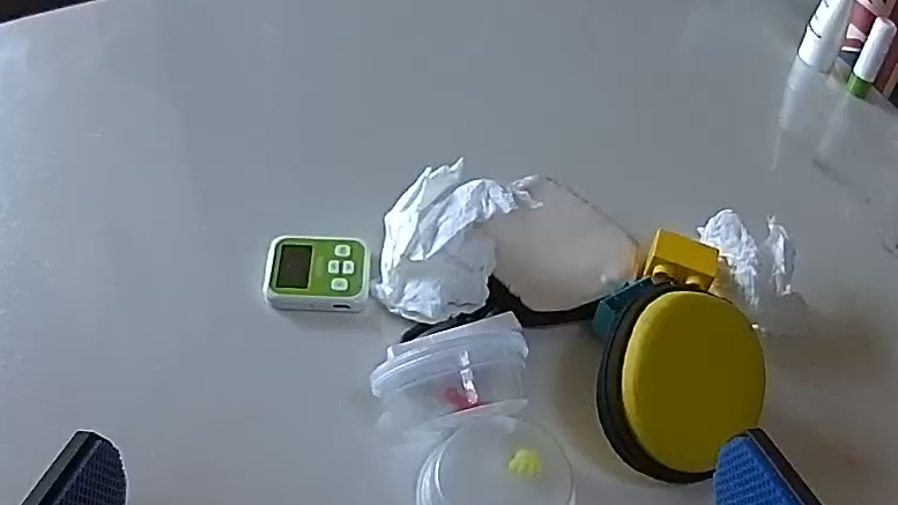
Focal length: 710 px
Q: In a swap of the yellow toy block seen at (682, 260) and the green digital timer, is the green digital timer's trip across the image toward the right or left?
A: right
Q: Suppose the image is mirrored so that its left and right trade places. Is the round yellow case seen at (685, 381) then on the left or right side?
A: left
Q: Working right-to-left across the frame, which of the yellow toy block seen at (682, 260) and the crumpled tissue gets handled last, the yellow toy block seen at (682, 260) or the crumpled tissue?
A: the crumpled tissue
Q: Facing the same way as the lens, would the round yellow case seen at (685, 381) be off to your right or left?
A: right
